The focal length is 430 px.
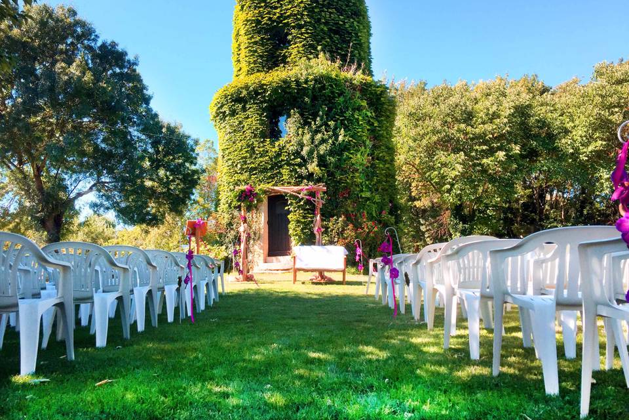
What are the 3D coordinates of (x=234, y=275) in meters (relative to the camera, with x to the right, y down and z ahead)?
(-2.25, 1.86, 12.08)

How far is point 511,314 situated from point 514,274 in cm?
314

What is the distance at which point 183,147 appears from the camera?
567 inches

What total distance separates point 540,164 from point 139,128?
1514cm

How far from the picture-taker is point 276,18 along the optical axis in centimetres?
1619

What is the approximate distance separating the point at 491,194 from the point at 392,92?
18.8 feet

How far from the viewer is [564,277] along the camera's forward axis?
2287mm

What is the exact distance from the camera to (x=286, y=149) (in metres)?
14.1

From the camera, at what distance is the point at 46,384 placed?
2.47m

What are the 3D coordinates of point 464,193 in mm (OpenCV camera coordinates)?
(6082, -679, 17391)

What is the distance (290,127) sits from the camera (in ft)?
46.4

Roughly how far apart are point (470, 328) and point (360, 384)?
1.04 meters

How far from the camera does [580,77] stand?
870 inches

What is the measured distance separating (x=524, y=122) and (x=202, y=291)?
16179 millimetres

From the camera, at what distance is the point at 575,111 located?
17.6m

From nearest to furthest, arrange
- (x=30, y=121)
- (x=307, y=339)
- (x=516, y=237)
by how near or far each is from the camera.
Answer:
(x=307, y=339) < (x=30, y=121) < (x=516, y=237)

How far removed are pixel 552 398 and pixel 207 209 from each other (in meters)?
24.2

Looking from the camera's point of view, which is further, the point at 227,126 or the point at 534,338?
the point at 227,126

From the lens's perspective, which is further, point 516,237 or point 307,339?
point 516,237

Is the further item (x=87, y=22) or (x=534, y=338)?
(x=87, y=22)

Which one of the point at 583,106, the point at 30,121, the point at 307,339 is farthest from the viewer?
the point at 583,106

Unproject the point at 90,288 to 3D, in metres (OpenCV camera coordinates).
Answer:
(-1.85, 0.65, 3.53)

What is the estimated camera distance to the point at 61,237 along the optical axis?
14891 mm
